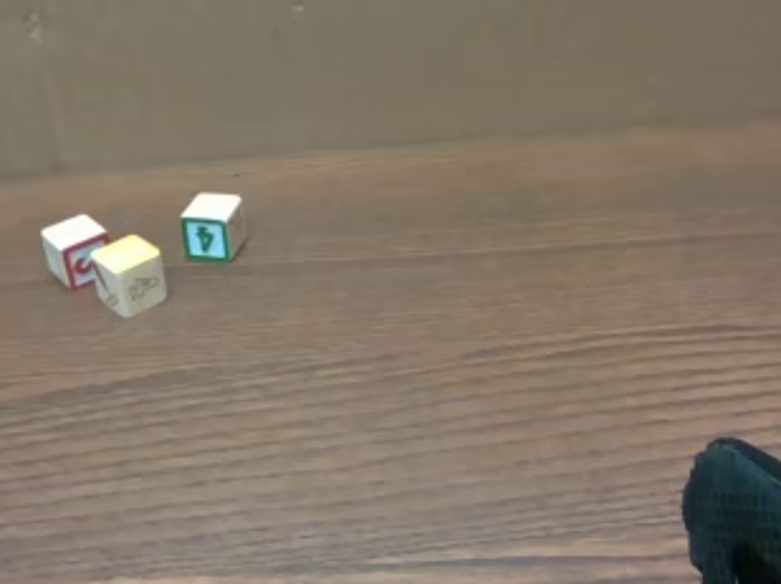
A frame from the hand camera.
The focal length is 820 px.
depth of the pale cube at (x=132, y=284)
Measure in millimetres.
450 mm

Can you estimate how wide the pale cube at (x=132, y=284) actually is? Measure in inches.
1.5 in

